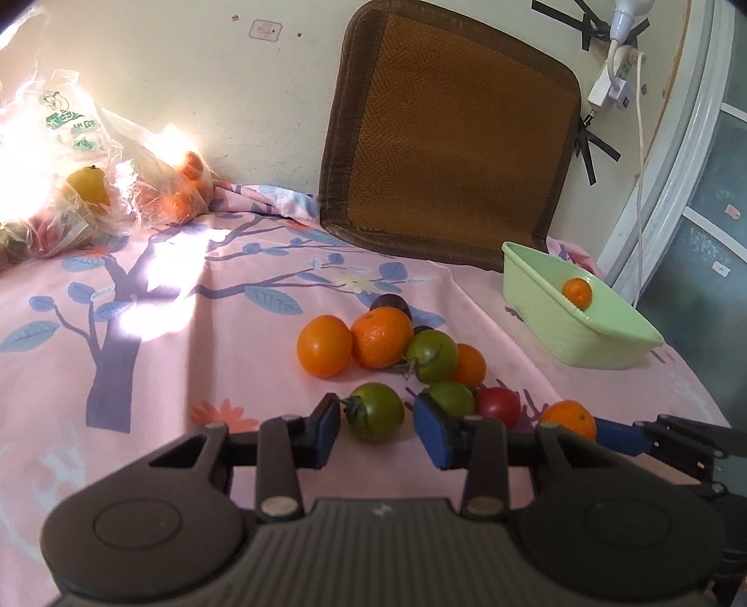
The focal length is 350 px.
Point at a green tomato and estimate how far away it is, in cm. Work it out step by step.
Pixel: (376, 410)
Edges: (365, 383), (384, 440)
Size in pixels = √((384 − 365)² + (440 − 383)²) = 60 px
Actual size ≈ 2.7 cm
Distance = focal length × actual size ÷ size in pixels = 350 × 2.7 ÷ 60 = 15.8 cm
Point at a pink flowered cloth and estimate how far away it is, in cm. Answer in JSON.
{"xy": [196, 327], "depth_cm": 17.4}
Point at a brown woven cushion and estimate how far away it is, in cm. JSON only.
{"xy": [448, 135], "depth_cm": 39.3}
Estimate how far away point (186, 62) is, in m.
0.251
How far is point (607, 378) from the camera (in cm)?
28.5
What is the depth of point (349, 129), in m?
0.360
